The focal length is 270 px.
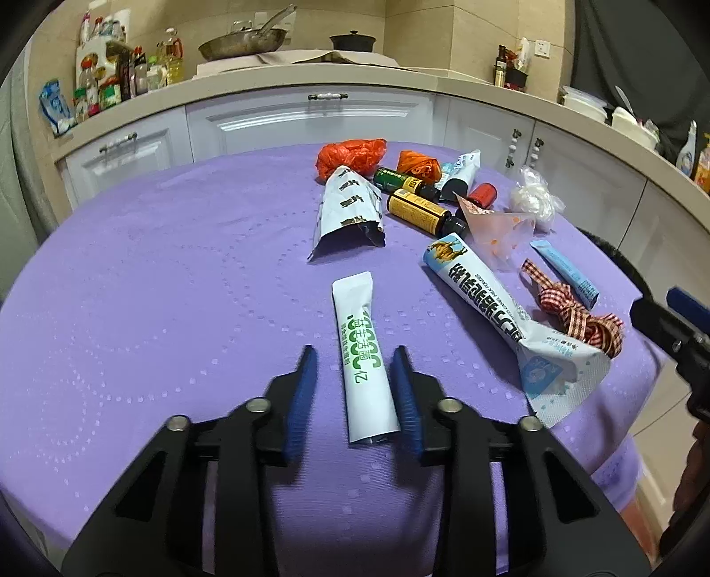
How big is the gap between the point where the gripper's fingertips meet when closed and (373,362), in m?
0.018

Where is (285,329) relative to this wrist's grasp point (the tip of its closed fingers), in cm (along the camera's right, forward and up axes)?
(-3.7, 1.0, 1.3)

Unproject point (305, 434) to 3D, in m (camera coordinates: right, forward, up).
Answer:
(-0.021, 0.098, -0.059)

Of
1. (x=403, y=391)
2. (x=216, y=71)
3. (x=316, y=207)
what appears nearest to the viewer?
(x=403, y=391)

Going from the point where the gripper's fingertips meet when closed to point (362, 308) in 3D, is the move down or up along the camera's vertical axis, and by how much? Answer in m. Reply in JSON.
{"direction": "up", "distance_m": 0.024}

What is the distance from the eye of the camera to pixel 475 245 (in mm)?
199

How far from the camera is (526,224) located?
0.165 metres

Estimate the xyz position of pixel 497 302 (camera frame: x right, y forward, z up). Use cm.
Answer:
(7.1, 12.6, -0.8)

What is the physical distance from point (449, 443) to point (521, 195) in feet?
0.809

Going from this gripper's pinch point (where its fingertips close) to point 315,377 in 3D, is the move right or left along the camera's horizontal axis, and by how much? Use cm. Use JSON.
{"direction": "left", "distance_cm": 1.8}

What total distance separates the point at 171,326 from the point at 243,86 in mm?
676

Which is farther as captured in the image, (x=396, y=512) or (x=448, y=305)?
(x=448, y=305)

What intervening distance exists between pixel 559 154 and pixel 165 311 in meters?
0.805

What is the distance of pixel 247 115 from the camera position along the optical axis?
0.582 meters

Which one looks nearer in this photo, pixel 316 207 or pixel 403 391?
pixel 403 391

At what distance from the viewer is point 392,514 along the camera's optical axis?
75mm

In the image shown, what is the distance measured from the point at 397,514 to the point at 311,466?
0.126 feet

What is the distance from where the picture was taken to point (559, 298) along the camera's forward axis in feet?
0.448

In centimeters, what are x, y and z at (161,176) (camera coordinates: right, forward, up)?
(-32.3, 34.1, 18.4)

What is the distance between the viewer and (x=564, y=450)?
0.051 metres

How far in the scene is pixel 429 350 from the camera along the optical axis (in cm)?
13.3

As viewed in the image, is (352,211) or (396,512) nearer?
(396,512)

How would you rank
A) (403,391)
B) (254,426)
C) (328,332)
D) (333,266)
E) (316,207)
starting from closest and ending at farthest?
(254,426), (403,391), (328,332), (333,266), (316,207)

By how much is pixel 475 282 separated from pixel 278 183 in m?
0.240

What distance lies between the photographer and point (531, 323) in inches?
4.74

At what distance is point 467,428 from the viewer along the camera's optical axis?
6.8cm

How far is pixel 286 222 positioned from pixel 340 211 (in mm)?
58
